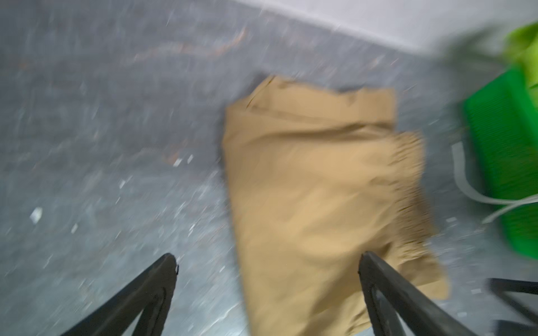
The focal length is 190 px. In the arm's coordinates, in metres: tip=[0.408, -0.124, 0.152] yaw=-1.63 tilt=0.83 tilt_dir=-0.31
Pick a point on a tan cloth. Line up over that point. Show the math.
Tan cloth: at (324, 172)
Where the gripper would land: (238, 248)
Gap right in the picture: about 0.101 m
Gap up in the picture: about 0.082 m
Picture right, in the arm's axes = (cos(yaw), sin(yaw)) = (cos(-1.63), sin(-1.63)) = (-0.059, -0.998)
Picture up, in the arm's axes = (-sin(yaw), cos(yaw)) = (0.998, -0.059)
Move = gap right * picture right + gap up * picture up = 0.101 * (-0.059, -0.998) + 0.082 * (0.998, -0.059) = (0.076, -0.106) m
Goal = tip + move = (0.408, -0.124) + (0.076, -0.106) = (0.484, -0.230) m
Length of the move = sqrt(0.076^2 + (-0.106)^2) = 0.130 m
Lined up before the move (within 0.02 m)? 0.130 >= 0.02, so no
